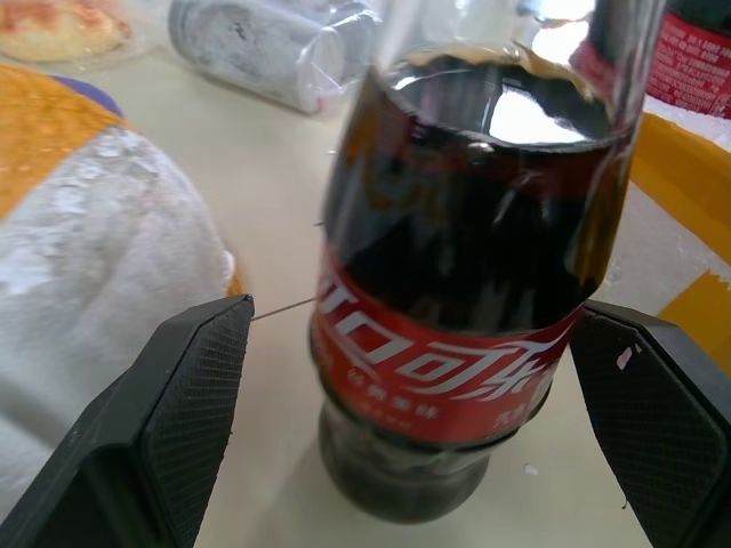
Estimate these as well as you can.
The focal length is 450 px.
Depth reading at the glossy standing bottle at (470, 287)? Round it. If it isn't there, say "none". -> 7 centimeters.
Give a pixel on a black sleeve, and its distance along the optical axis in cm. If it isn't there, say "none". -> none
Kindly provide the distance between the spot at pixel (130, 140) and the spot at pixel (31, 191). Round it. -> 3 centimeters.
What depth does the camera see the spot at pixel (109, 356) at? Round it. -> 10 centimeters.
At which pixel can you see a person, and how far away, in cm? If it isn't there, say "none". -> none
